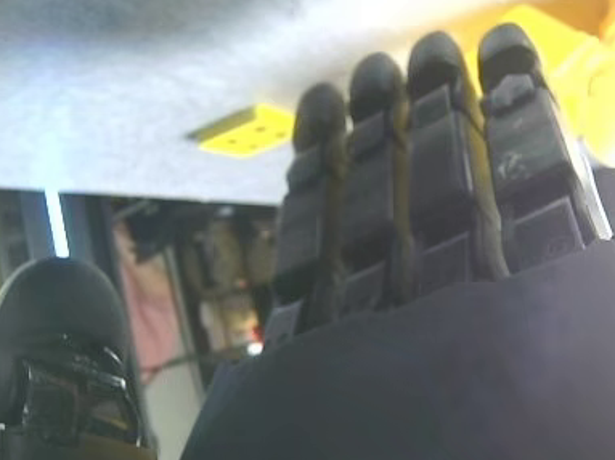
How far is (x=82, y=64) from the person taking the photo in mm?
179

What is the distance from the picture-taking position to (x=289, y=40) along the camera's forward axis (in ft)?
0.644

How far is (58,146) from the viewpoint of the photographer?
23.6 cm

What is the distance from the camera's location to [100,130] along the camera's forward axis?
231mm

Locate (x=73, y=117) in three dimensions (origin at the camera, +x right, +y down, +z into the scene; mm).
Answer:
(-91, -44, 214)

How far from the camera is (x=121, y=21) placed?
0.531 feet

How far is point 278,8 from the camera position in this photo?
174 mm

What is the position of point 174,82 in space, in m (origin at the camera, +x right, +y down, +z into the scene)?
(-0.050, -0.056, 0.205)

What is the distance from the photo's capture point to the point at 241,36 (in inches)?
7.27

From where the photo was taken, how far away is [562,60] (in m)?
0.189

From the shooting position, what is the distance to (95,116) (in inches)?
8.55
